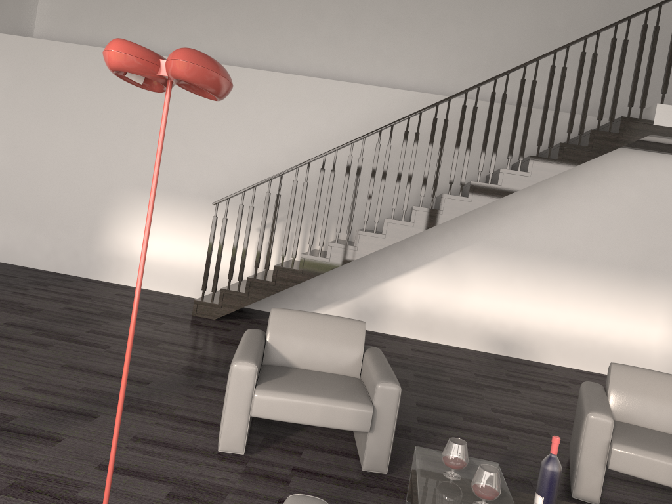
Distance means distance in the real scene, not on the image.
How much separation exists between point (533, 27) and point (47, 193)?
22.6 feet

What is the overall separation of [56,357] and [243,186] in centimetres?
352

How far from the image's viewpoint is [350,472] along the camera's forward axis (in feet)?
10.6

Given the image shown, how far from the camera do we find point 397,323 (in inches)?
283

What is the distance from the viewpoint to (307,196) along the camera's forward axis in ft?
23.9

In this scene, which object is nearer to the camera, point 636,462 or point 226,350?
point 636,462

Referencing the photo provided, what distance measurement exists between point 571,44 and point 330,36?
3.47m

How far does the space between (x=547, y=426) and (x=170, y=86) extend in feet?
13.4

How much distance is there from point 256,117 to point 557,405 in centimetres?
474

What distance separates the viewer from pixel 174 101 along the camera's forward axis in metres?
7.46

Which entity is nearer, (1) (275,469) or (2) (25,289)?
(1) (275,469)

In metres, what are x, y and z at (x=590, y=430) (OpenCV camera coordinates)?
(1.42, 1.12, 3.25)

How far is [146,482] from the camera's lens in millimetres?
2757

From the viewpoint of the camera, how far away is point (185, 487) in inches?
109

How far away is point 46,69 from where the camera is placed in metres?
7.64

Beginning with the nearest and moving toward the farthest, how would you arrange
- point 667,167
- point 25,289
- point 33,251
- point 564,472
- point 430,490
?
point 430,490 < point 564,472 < point 25,289 < point 667,167 < point 33,251

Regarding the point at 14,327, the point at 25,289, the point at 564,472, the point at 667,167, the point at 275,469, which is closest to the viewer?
the point at 275,469

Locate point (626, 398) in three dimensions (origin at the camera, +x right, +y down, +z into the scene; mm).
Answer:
(1866, 1083, 3738)

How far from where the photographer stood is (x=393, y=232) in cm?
620

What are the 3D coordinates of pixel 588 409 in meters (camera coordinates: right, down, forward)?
(1.44, 1.03, 3.32)

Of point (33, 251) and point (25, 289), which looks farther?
point (33, 251)

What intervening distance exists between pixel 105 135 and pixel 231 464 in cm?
568

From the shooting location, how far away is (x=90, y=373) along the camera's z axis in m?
4.11
